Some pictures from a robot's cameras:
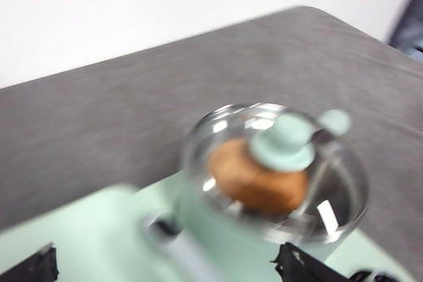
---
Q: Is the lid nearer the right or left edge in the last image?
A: Right.
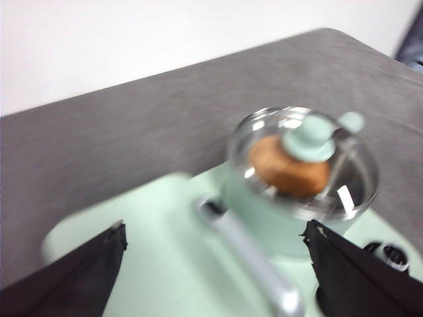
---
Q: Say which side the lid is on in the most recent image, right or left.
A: Right.
